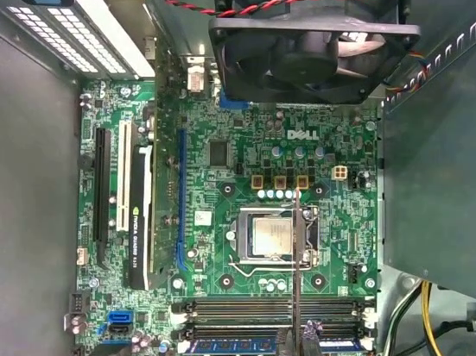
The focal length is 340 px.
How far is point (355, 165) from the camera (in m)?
0.287
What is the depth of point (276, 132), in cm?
28.4
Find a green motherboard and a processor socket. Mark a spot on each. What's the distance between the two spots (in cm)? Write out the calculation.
Green motherboard: at (216, 153), depth ≈ 28.0 cm
Processor socket: at (264, 234), depth ≈ 27.5 cm
Gap across the image ≈ 7.8 cm
Depth gap = 28.0 - 27.5 = 0.5 cm
Distance = sqrt(gap across the image^2 + depth gap^2) = sqrt(7.8^2 + 0.5^2) = 7.8 cm
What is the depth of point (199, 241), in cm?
27.7
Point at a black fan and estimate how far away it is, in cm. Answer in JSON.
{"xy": [310, 40], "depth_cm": 16.8}
